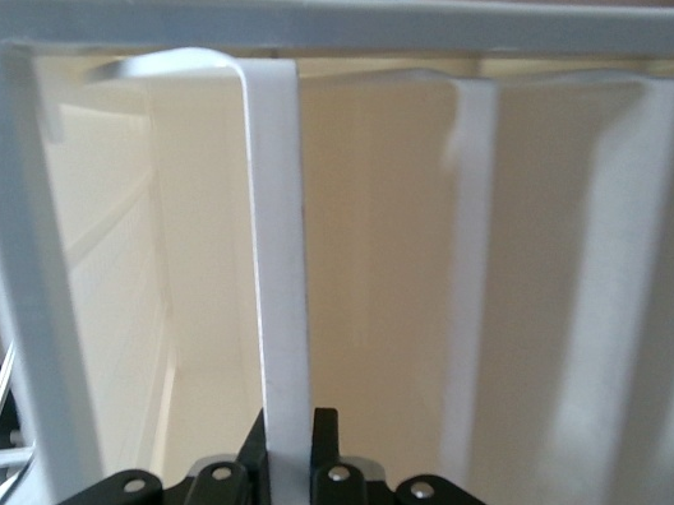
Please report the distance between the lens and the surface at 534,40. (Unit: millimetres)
about 144 mm

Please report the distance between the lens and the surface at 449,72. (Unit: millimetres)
about 158 mm

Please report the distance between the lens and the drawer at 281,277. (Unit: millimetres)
about 117 mm

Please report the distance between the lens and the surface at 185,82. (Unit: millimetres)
about 172 mm

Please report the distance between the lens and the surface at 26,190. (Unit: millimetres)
about 125 mm

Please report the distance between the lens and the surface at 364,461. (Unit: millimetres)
about 134 mm

